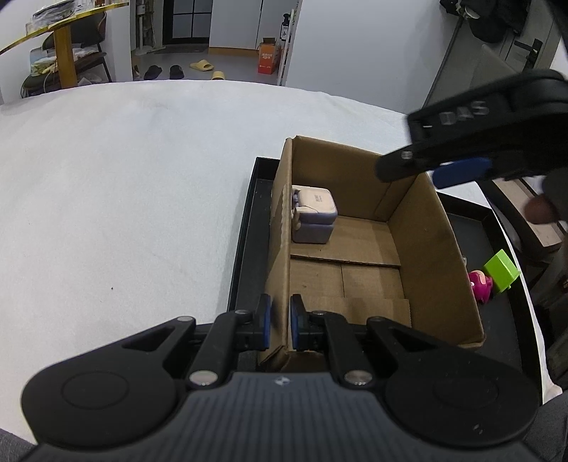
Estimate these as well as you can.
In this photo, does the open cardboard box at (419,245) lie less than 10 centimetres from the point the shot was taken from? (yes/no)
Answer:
No.
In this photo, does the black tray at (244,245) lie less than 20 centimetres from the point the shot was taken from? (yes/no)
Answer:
No.
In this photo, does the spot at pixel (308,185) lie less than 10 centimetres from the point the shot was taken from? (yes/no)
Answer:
No.
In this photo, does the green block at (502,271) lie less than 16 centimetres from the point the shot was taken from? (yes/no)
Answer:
No.
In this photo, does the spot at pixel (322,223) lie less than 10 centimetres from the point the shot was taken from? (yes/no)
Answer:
No.
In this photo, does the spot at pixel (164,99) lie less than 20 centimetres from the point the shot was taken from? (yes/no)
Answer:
No.
